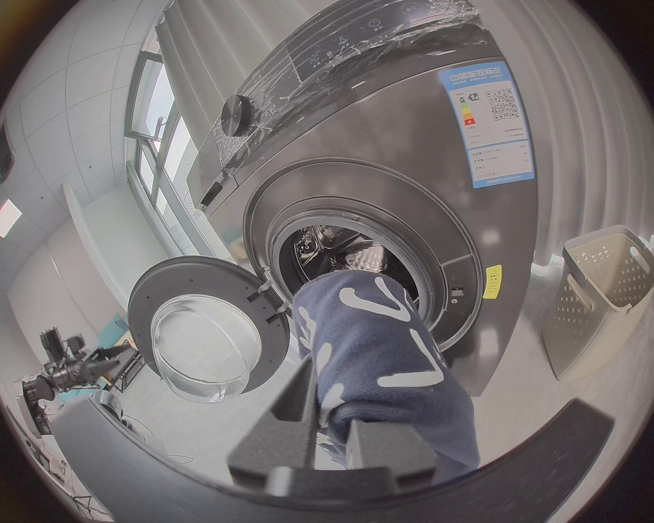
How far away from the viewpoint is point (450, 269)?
0.649 feet

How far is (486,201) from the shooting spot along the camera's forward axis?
0.13 meters

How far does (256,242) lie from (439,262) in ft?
1.10

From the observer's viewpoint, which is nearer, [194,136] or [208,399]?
[208,399]

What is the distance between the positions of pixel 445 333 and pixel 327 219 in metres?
0.28

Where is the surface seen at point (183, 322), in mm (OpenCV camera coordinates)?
(-349, 148, 342)

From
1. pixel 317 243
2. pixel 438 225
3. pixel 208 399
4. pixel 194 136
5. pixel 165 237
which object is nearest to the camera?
pixel 438 225

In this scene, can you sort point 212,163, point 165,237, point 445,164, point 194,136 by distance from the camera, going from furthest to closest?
point 165,237
point 194,136
point 212,163
point 445,164

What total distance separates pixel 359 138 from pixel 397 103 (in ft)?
0.16

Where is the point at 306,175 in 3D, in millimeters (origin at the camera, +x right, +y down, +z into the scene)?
(-26, -110, 211)

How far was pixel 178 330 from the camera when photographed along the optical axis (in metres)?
0.34

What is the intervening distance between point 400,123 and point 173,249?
401.0 cm

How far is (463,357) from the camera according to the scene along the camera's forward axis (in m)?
0.27

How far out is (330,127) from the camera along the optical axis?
158 millimetres

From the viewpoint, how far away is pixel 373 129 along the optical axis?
0.14m

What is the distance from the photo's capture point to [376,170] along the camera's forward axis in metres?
0.17

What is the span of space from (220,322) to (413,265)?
1.309ft

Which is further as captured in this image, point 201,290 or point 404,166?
point 201,290

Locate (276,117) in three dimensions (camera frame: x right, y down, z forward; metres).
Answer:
(-0.059, -0.167, 0.166)

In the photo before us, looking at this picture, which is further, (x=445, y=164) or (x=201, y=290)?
(x=201, y=290)

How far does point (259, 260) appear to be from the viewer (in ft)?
1.33

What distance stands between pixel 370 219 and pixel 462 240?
0.11m

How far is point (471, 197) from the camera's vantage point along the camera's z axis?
136 millimetres
